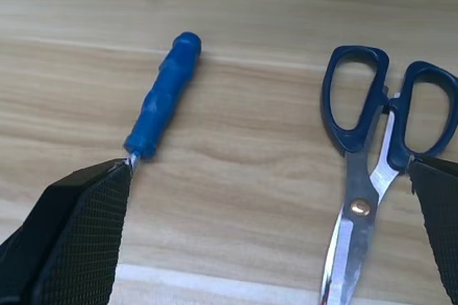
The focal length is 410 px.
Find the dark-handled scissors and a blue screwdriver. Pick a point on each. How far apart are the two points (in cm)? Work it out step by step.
Dark-handled scissors: pixel (360, 183), depth ≈ 23.3 cm
Blue screwdriver: pixel (162, 95), depth ≈ 25.6 cm
Offset across the image ≈ 12.7 cm
Depth offset = 25.6 - 23.3 = 2.3 cm
Straight-line distance = √(offset across the image² + depth offset²) = √(12.7² + 2.3²) = 12.9 cm
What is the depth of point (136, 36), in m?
0.309
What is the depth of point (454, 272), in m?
0.082
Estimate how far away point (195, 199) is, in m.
0.241
